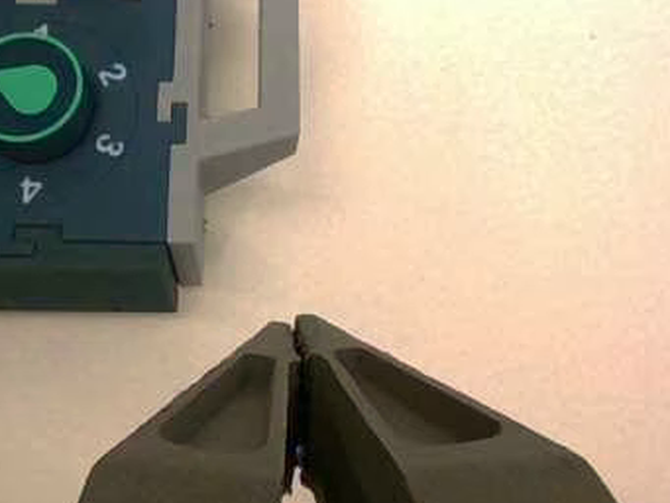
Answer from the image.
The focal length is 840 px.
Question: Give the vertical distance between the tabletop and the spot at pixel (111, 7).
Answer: 3.4 inches

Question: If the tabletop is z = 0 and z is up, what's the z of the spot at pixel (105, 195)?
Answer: 3.4 inches

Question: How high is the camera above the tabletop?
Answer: 14.4 inches

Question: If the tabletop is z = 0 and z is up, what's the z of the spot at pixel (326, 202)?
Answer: 0.0 inches

